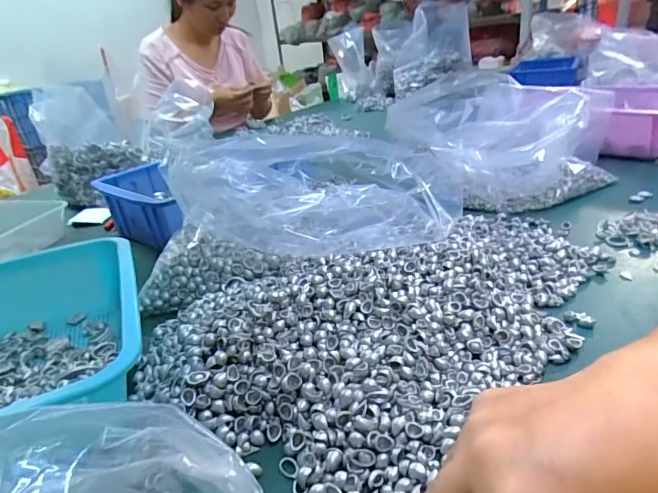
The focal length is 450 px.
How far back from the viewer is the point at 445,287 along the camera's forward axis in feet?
1.29

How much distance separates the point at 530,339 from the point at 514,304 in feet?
0.13

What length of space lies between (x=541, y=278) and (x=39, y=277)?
51.4cm

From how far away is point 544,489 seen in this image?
0.532 feet

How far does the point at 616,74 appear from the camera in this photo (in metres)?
0.87

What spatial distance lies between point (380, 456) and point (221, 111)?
1221 mm

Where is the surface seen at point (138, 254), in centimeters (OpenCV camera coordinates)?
(-27.1, 1.2, 63.8)

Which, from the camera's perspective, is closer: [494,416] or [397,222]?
[494,416]

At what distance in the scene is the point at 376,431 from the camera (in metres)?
0.29

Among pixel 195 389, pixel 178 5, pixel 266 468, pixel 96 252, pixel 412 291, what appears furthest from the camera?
pixel 178 5

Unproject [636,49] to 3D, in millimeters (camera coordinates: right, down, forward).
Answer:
(551, -353, 803)

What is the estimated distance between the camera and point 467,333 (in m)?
0.36

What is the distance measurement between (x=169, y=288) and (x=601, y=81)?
0.88 m

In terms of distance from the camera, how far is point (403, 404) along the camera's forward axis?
31.0cm

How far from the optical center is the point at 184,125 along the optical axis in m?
1.06

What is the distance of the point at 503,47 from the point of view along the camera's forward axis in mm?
2082

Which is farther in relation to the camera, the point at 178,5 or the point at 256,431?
the point at 178,5

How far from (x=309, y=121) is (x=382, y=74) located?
35.7cm

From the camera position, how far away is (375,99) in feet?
4.50

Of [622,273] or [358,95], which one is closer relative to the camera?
[622,273]

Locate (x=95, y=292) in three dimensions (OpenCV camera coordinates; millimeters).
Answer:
(-255, 50, 489)

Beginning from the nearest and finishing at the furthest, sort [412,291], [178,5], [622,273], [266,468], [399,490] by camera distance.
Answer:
1. [399,490]
2. [266,468]
3. [412,291]
4. [622,273]
5. [178,5]

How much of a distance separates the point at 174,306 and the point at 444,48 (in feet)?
3.23
